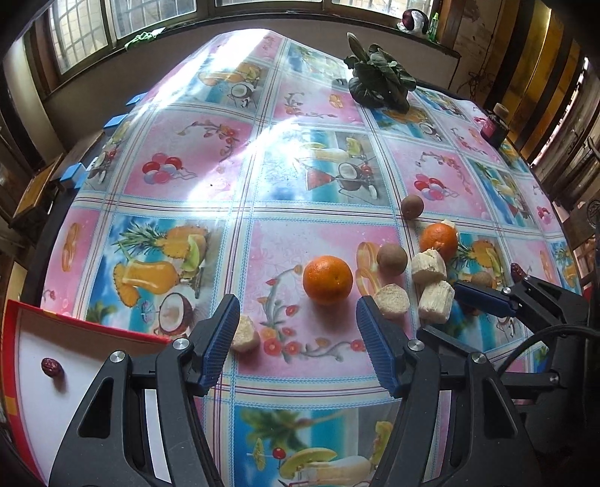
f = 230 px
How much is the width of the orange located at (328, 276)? 33 mm.
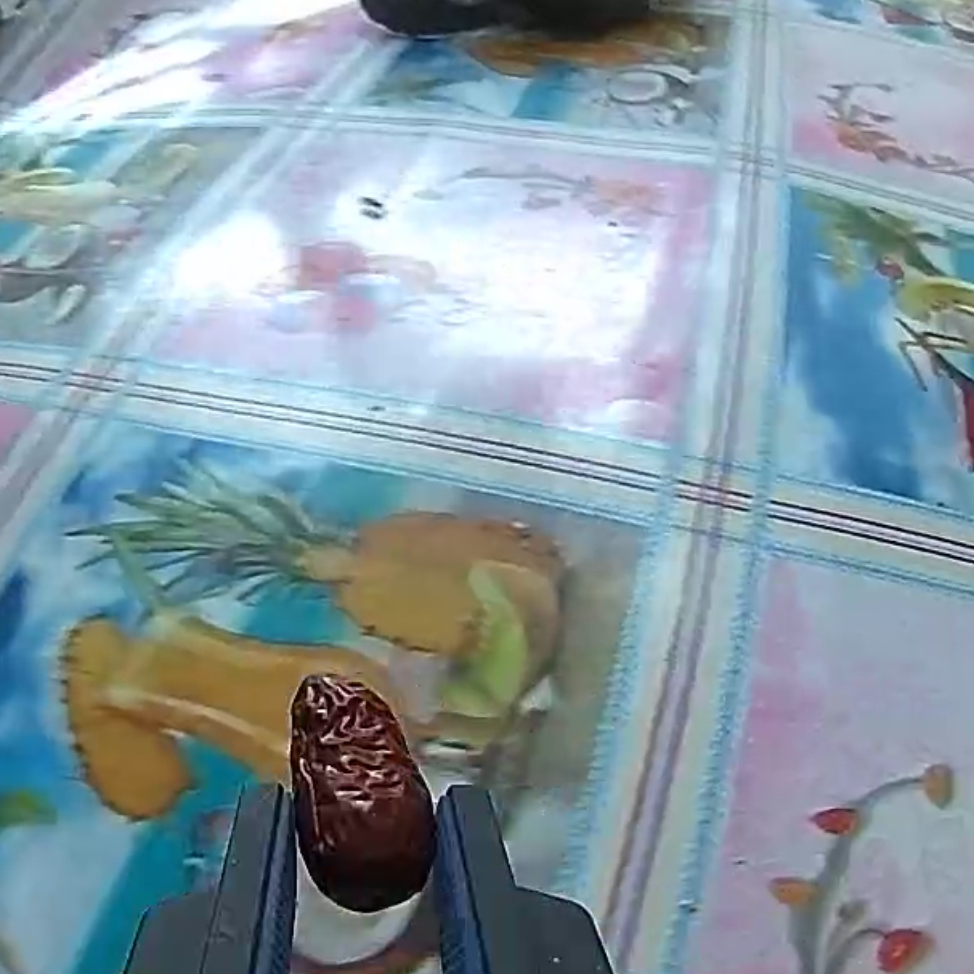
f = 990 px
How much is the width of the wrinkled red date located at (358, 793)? 16 mm.
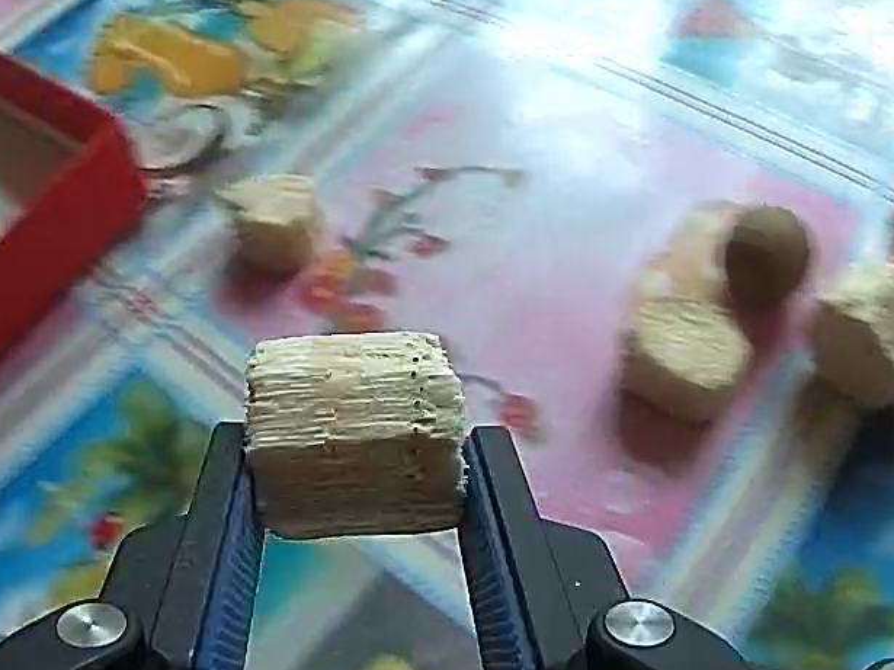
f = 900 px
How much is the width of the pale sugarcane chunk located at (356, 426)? 28 mm.
